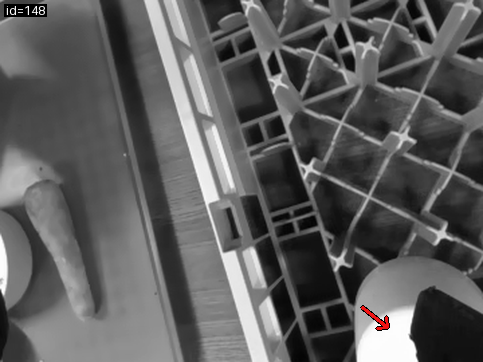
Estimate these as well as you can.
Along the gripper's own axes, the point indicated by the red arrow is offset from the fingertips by eight centimetres to the right, eight centimetres down and seven centimetres forward.
